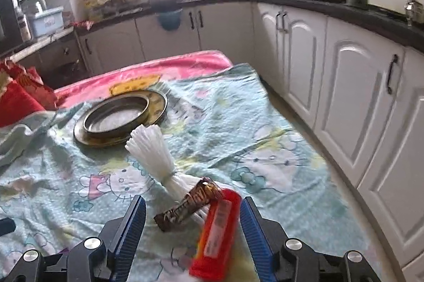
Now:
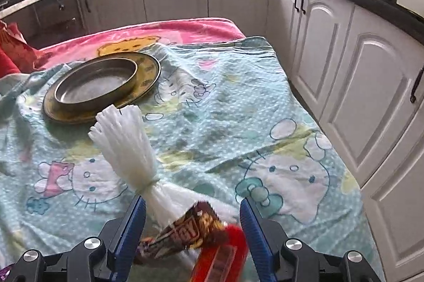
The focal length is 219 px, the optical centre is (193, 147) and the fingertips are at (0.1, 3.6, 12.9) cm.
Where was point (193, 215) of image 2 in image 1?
[201, 185]
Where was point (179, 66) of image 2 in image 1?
[180, 97]
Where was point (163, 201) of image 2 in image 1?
[181, 183]
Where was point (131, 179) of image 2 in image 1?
[158, 173]
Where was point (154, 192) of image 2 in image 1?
[174, 179]
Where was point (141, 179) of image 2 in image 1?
[165, 172]
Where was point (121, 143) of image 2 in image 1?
[149, 149]
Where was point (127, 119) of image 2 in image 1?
[151, 134]
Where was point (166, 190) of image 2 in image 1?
[182, 177]
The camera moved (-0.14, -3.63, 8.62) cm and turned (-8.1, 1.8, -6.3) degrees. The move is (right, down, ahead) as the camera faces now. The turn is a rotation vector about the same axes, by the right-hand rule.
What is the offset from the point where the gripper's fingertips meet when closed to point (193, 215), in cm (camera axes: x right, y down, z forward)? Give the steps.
Same point in image 1: (201, 185)
Lens distortion: small
With the camera's turn undone = (201, 185) rotated by (8.1, -1.8, 6.3) degrees = (192, 154)
Disparity in y = 154 − 215 = -61 px
Pixels from centre = 154 − 147 = 7 px
Depth = (focal length × move down − pixels from centre × move ahead) ÷ disparity = (219 × (-3.63) − 7 × 8.62) ÷ (-61) = (-794.97 − 60.34) ÷ (-61) = -855.31 ÷ (-61) = 14.0 cm
Right of the camera ≈ 0.0 cm
Down from the camera ≈ 4.5 cm
Offset = (right, down, depth) − fingertips = (0.0, 4.5, 14.0) − (0.1, 3.6, 12.9) = (-0.1, 0.9, 1.1) cm
Between the fingers? maybe
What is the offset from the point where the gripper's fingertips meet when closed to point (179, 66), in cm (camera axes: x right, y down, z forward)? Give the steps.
Same point in image 1: (180, 97)
Lens distortion: small
With the camera's turn undone = (180, 97) rotated by (8.1, -1.8, 6.3) degrees = (180, 61)
Disparity in y = 61 − 66 = -5 px, too small to triangulate
Depth ≈ 31.3 cm
Right of the camera ≈ -2.1 cm
Down from the camera ≈ -12.2 cm
Offset = (right, down, depth) − fingertips = (-2.1, -12.2, 31.3) − (0.1, 3.6, 12.9) = (-2.2, -15.8, 18.4) cm
Between the fingers? no
